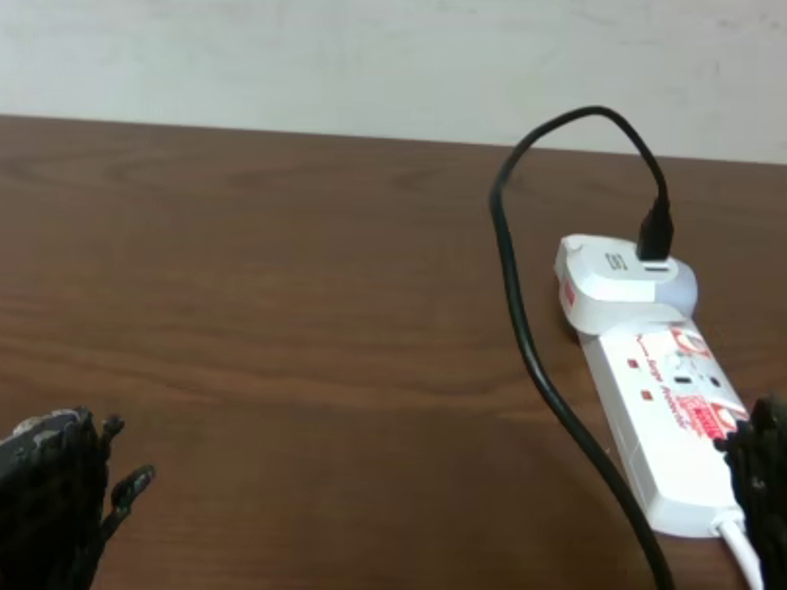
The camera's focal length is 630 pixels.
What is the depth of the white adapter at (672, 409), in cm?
31.8
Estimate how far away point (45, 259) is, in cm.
41.9
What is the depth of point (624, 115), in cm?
61.5
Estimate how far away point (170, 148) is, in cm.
57.5
